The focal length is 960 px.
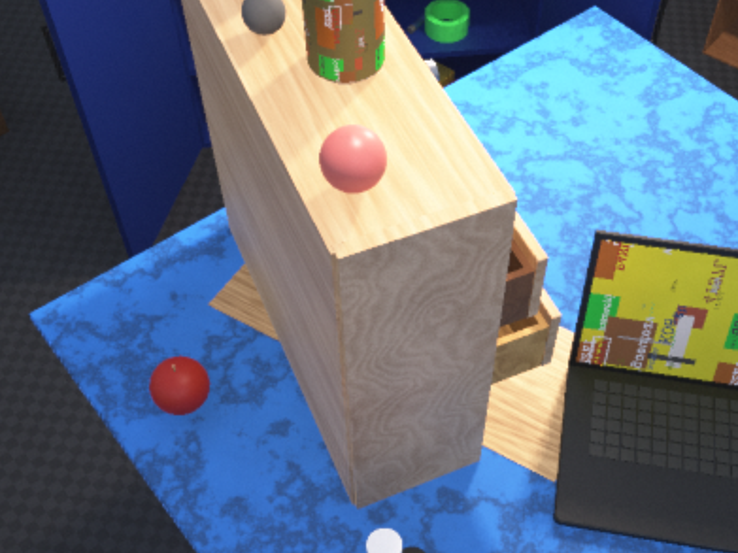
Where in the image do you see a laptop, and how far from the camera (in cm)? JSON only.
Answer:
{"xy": [710, 397], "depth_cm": 120.9}

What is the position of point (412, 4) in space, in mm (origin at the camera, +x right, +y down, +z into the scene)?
(108, -671, 2406)

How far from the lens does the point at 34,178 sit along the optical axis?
2404 millimetres

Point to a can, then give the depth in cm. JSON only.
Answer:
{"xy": [342, 8], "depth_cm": 83.9}

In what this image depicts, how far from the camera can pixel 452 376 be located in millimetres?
992

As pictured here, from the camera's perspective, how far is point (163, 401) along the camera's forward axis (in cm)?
118.6

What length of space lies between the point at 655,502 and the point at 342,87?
2.009 ft

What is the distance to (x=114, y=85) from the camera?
1935mm

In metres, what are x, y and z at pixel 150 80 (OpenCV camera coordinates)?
(-0.466, -0.418, 2.090)

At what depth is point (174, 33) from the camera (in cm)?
217.1

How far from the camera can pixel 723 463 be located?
1.151 m

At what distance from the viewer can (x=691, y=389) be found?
3.995 feet

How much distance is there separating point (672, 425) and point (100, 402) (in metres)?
0.725

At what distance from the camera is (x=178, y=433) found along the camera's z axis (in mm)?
1213

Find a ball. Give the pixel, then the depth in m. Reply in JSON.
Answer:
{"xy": [263, 12], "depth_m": 0.923}

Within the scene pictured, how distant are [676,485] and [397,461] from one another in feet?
1.121

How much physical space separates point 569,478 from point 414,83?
0.523 metres
